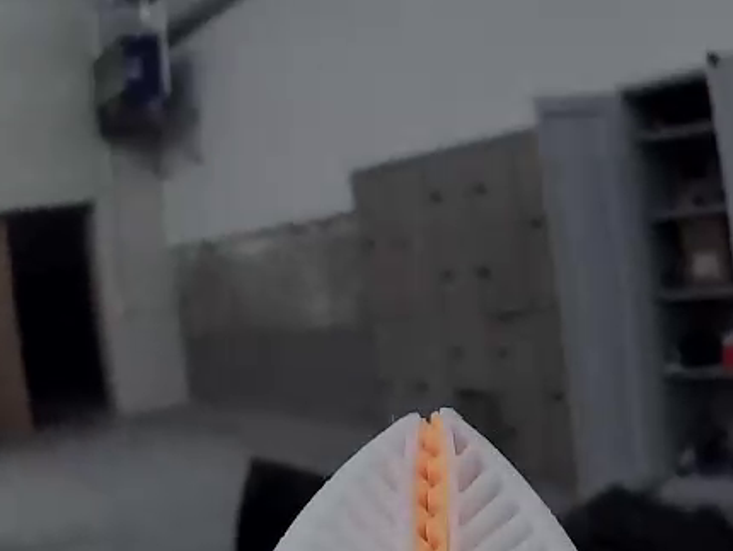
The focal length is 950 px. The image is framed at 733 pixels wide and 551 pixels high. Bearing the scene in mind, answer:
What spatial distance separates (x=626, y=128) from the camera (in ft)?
11.595

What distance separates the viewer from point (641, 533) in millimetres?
1155

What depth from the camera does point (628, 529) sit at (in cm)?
117.0

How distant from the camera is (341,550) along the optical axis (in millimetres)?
114

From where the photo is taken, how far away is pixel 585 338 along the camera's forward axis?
3604mm

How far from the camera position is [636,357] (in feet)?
11.757

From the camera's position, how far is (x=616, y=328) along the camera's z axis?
357.9 centimetres

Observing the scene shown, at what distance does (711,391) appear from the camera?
142.42 inches

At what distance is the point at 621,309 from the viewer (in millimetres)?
3575
